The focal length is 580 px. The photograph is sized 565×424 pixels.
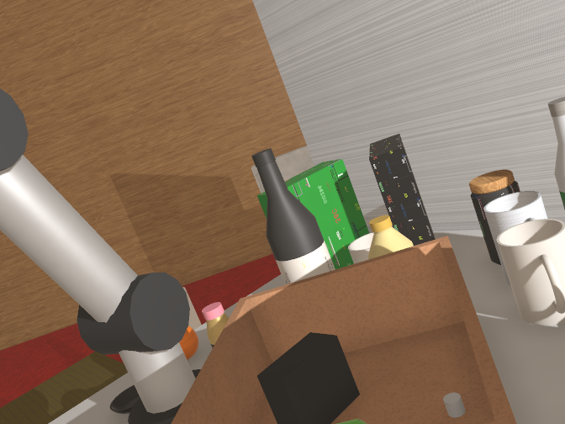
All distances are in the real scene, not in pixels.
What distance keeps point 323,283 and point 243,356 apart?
144mm

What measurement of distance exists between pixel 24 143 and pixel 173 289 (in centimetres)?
26.5

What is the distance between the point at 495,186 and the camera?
84.6cm

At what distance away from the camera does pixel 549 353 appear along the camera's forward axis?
0.636 metres

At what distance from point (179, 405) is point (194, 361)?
0.213 meters

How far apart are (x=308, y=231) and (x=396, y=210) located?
0.629 feet

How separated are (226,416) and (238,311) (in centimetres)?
16.6

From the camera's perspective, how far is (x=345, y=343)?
2.631 feet

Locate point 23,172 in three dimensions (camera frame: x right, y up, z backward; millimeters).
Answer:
(-293, 44, -649)

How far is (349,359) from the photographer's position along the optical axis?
78.4 cm

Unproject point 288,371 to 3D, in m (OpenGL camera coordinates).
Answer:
(0.007, -0.176, -0.634)

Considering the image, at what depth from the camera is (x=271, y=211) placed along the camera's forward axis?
80.9cm

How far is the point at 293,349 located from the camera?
68.2 centimetres

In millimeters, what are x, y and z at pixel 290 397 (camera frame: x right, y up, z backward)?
(9, -201, -624)

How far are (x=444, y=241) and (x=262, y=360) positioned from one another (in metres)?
0.293

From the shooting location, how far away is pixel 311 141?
4.333 feet

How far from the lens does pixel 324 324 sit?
79.9 centimetres

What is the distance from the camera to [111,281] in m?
0.718
